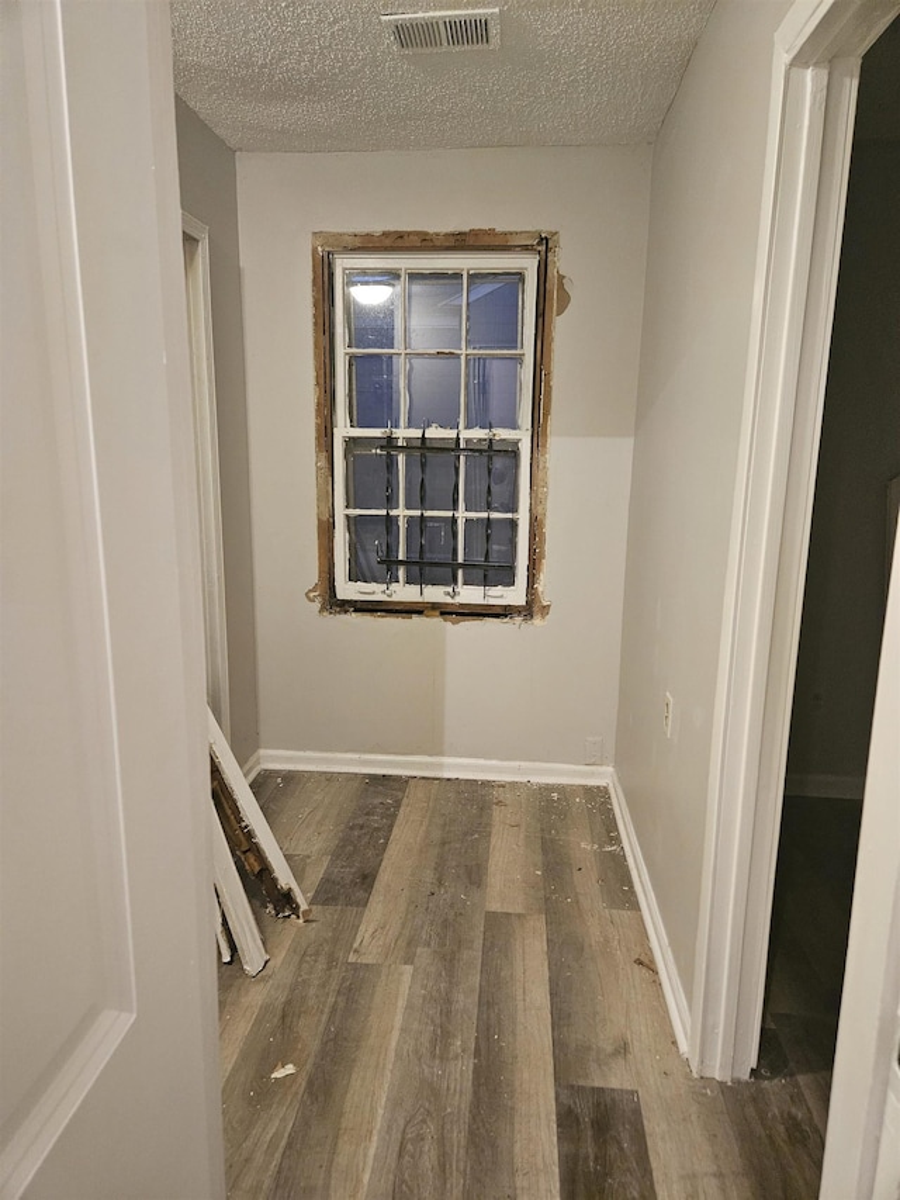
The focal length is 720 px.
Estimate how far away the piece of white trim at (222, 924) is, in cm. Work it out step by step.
Endpoints: (216, 892), (230, 963)
True span ~ 21.5 cm
Apparent span = sqrt((230 - 216)**2 + (963 - 892)**2) = 72 px
Distance from the camera = focal length * true span / apparent span = 720 * 21.5 / 72 = 215.0 cm
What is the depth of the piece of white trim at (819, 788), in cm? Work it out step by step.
Endpoints: (785, 784), (864, 789)
True span ~ 35.4 cm
Apparent span = sqrt((864 - 785)**2 + (789 - 784)**2) = 79 px
Distance from the camera = focal length * true span / apparent span = 720 * 35.4 / 79 = 322.6 cm
